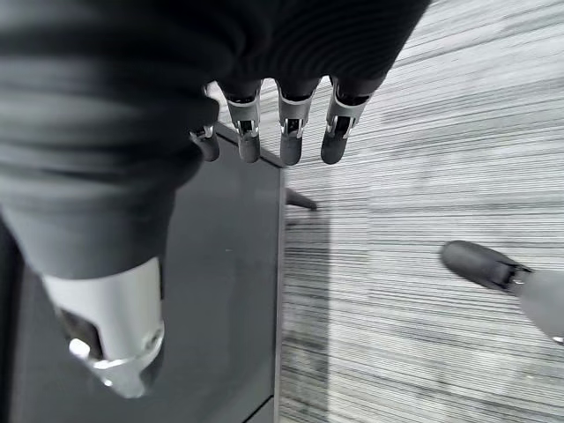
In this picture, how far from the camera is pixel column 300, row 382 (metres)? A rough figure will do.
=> Around 0.68 m.
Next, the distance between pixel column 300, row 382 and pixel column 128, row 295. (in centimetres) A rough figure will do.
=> ~71 cm
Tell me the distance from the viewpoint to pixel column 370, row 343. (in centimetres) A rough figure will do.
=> Estimated at 60 cm.
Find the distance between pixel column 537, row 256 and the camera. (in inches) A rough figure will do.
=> Looks like 19 in.
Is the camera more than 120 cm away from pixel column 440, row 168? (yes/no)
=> no
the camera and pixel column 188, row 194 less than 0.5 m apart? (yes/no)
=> yes
